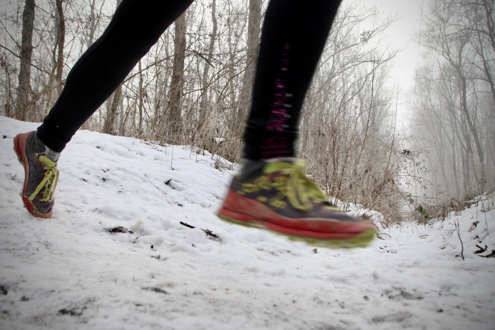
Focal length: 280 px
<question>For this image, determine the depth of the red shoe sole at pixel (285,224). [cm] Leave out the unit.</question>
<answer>47.8</answer>
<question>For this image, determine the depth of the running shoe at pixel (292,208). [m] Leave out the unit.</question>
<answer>0.495</answer>
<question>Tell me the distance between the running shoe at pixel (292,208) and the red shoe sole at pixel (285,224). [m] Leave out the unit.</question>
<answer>0.034</answer>
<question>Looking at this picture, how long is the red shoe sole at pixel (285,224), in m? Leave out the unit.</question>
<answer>0.263</answer>
